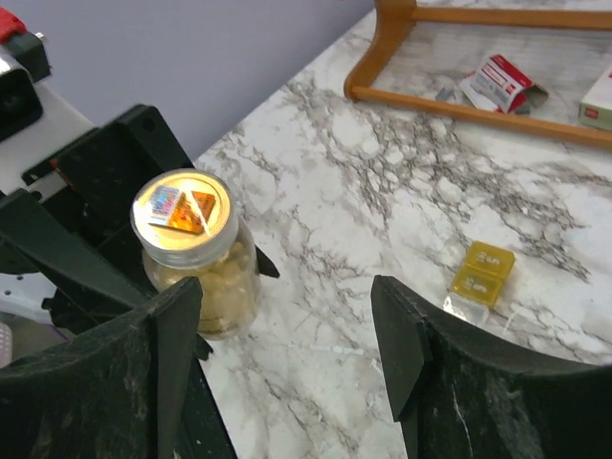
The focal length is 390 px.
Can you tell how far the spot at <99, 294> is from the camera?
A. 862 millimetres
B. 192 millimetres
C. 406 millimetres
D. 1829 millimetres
B

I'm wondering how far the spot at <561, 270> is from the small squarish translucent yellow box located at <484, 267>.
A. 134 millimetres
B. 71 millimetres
B

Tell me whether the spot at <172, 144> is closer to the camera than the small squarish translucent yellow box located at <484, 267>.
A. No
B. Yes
B

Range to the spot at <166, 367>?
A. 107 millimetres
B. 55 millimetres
A

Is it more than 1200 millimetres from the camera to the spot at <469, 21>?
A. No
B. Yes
A

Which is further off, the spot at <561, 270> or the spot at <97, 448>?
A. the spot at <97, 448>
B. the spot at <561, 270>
B

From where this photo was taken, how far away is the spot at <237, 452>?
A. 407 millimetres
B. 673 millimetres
A

